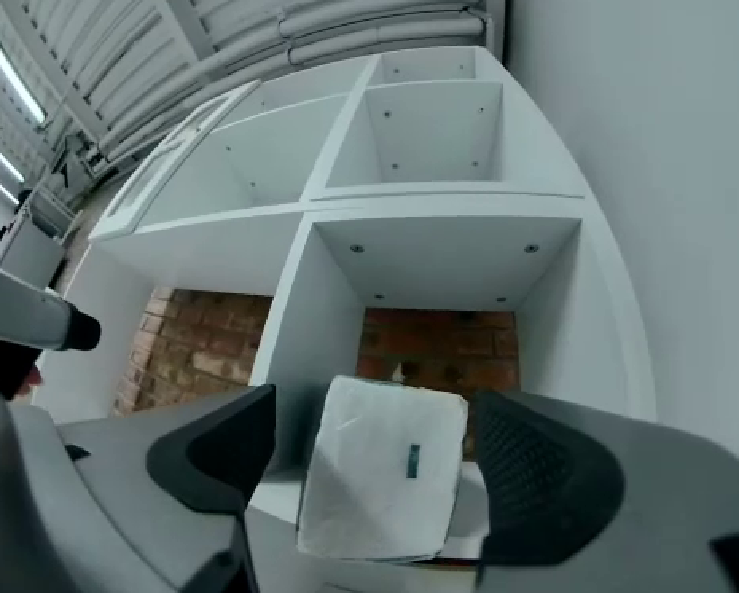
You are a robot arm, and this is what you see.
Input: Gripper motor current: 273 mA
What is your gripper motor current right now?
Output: My gripper motor current is 273 mA.
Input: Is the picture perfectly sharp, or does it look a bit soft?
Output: It looks a bit soft, with fine details slightly blurred.
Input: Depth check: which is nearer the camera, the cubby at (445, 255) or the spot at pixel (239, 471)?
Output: The spot at pixel (239, 471).
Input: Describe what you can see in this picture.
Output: A gripper with dark fingertips has a whitish block between them in front of a white shelving unit with open compartments, with brick visible through the lower ones and pipes running along the ceiling above.
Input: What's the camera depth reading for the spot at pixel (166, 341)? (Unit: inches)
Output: 23.9 inches.
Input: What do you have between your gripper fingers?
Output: A whitish, blocky object with a small dark rectangular mark on it is between my gripper fingers.
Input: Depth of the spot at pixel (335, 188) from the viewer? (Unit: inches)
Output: 9.5 inches.
